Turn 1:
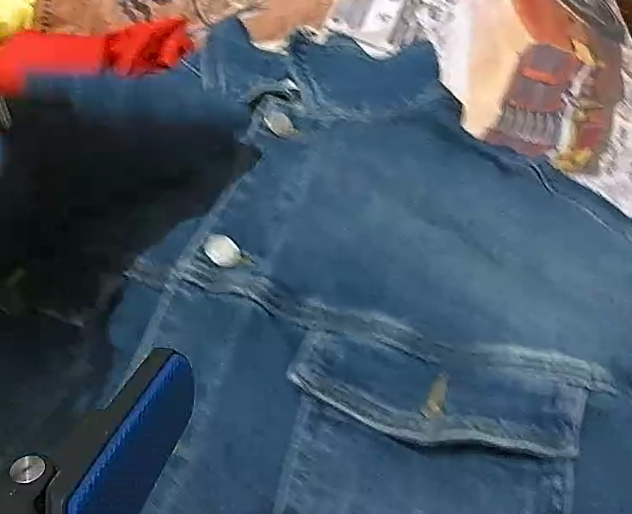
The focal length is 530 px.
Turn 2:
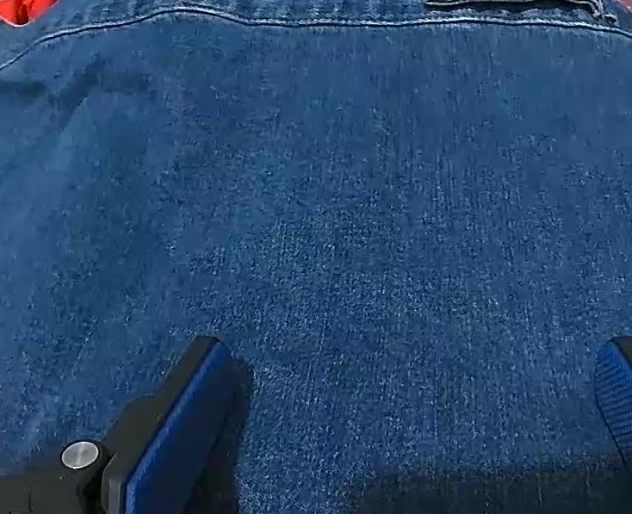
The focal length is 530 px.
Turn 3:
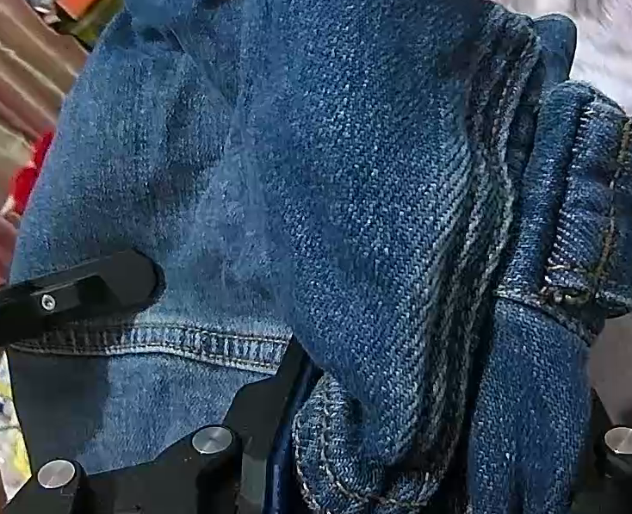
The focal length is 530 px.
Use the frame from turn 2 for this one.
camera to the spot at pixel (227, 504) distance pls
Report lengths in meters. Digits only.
0.107

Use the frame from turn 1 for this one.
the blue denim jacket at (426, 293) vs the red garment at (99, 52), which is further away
red garment

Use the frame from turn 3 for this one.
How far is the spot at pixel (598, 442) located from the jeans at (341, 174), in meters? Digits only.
0.061

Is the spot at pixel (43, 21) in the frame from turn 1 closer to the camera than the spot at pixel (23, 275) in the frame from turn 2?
no

